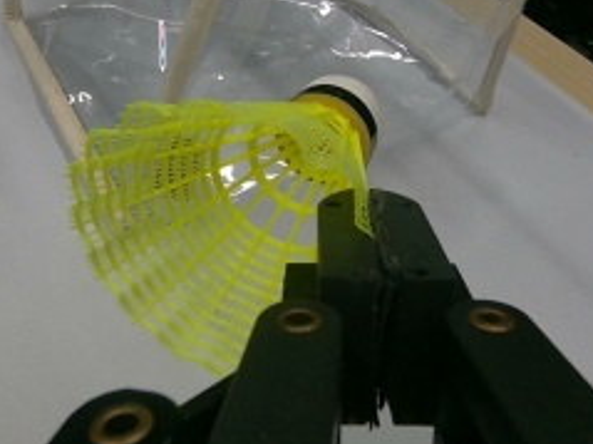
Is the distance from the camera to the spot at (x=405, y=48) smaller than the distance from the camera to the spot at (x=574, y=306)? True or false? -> false
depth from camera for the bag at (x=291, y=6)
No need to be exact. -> ~41 cm
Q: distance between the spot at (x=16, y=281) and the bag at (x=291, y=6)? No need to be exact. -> ~28 cm
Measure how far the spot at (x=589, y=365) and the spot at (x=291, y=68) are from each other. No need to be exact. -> ~25 cm
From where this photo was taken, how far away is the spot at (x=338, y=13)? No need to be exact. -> ~41 cm
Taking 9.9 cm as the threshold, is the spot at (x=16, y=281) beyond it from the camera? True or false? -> true
